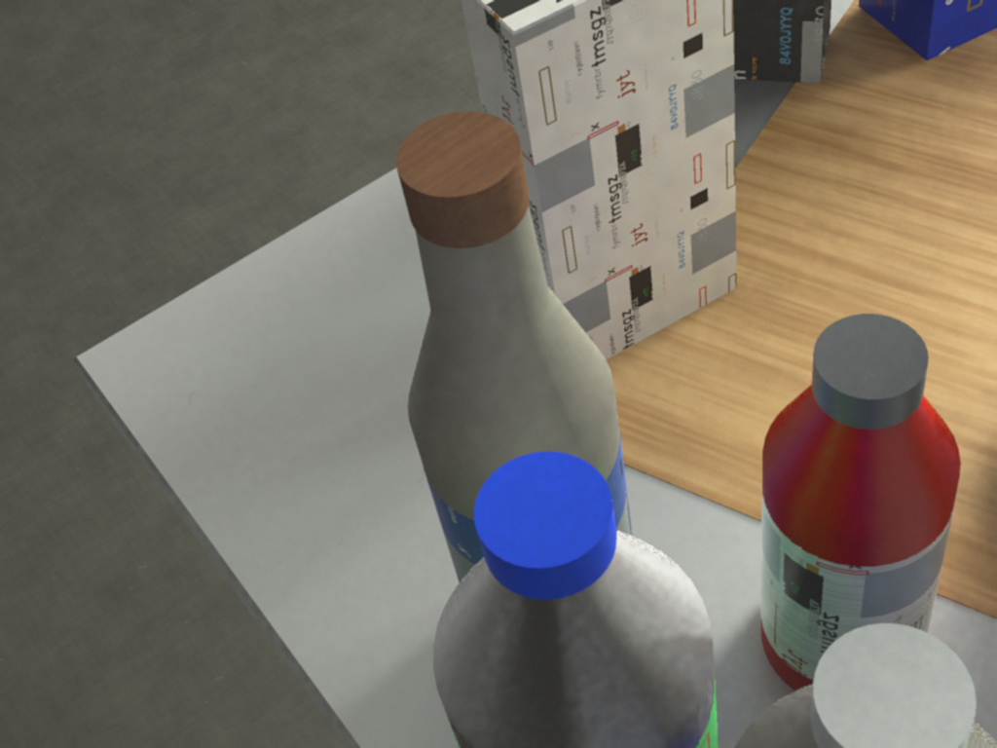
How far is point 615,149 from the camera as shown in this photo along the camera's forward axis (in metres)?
0.50

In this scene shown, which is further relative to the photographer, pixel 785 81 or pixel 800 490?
pixel 785 81

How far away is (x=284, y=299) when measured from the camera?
63.4 cm

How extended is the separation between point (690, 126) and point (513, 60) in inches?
3.56

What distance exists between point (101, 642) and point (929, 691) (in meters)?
1.16

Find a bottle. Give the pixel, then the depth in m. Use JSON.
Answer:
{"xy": [572, 624], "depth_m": 0.310}

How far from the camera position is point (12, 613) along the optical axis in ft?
4.42

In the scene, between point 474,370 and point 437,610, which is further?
point 437,610

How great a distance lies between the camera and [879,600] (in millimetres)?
419

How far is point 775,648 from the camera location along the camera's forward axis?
0.47 m

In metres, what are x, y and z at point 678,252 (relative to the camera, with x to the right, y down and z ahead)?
(0.072, -0.049, 0.562)

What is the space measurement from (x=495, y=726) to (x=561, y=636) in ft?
0.11

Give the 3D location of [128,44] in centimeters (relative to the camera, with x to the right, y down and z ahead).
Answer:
(-50.9, -45.3, 191.8)

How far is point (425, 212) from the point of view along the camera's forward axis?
1.082 feet

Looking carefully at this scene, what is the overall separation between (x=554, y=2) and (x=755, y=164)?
8.67 inches

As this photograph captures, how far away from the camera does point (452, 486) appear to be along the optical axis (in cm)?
39.6

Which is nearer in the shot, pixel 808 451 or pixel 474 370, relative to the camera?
pixel 474 370

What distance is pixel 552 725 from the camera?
1.050 ft
